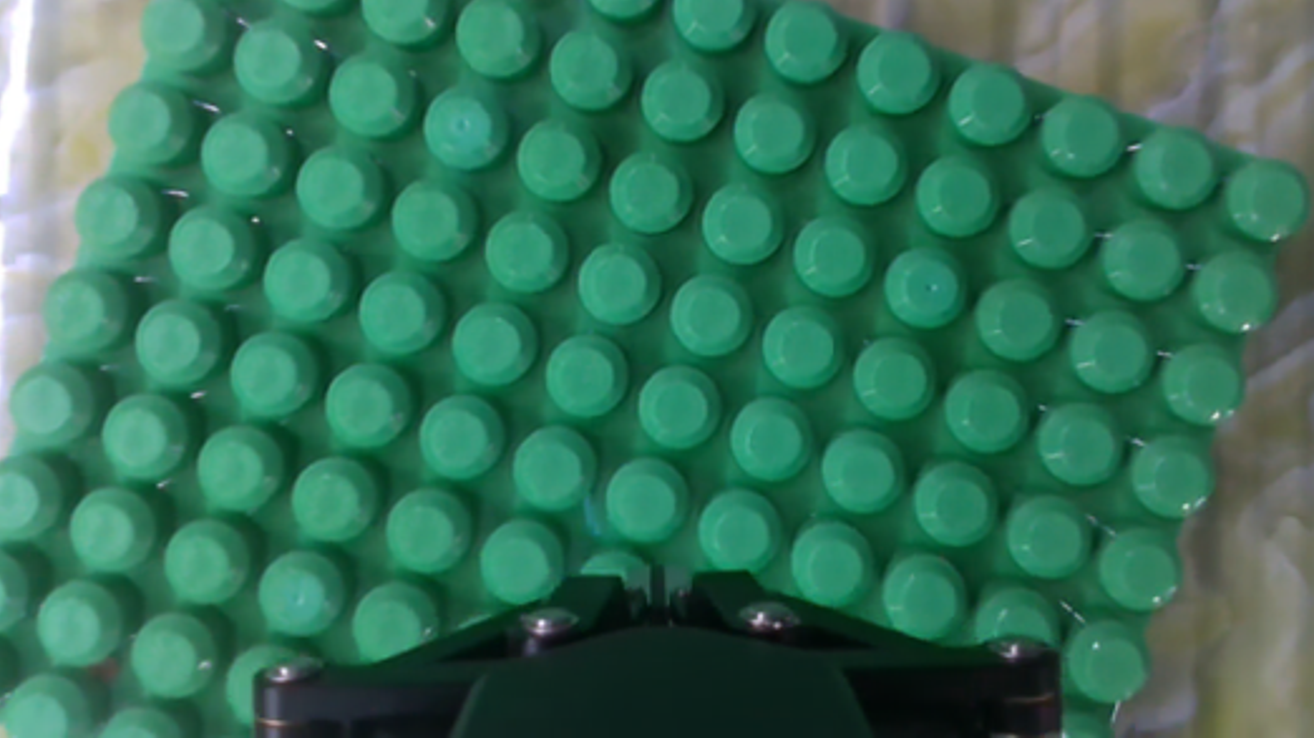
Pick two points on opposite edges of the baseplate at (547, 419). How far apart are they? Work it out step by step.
Real size ≈ 37.0 cm
Edge pixels: (79, 257), (1144, 626)
Size in pixels = sqrt((1144 - 79)^2 + (626 - 257)^2) = 1127 px
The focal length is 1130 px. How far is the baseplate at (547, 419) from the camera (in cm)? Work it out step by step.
Distance from the camera = focal length * real size / size in pixels = 1130 * 37.0 / 1127 = 37.1 cm
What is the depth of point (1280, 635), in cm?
43.6
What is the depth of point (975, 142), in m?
0.371
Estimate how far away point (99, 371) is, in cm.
37.3
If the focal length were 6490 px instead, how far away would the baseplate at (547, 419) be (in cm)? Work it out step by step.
Distance from the camera = focal length * real size / size in pixels = 6490 * 37.0 / 1127 = 213.1 cm
